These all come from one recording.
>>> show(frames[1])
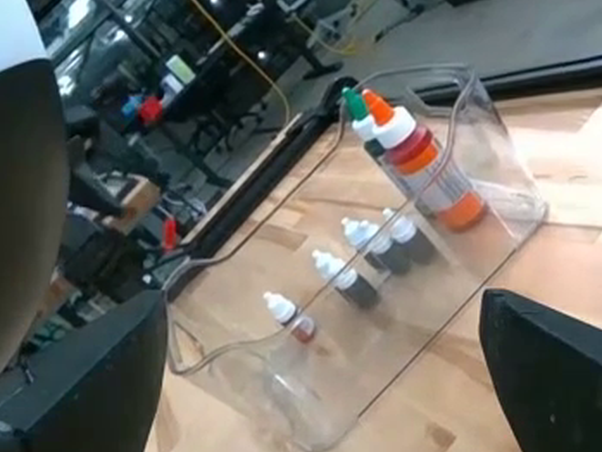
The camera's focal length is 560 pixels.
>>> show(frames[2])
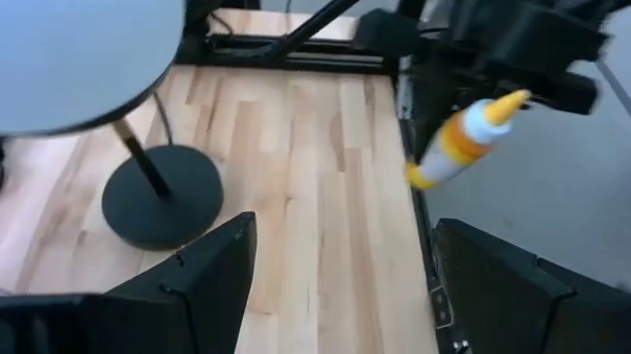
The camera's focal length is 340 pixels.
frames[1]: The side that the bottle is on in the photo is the right.
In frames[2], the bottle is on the right.
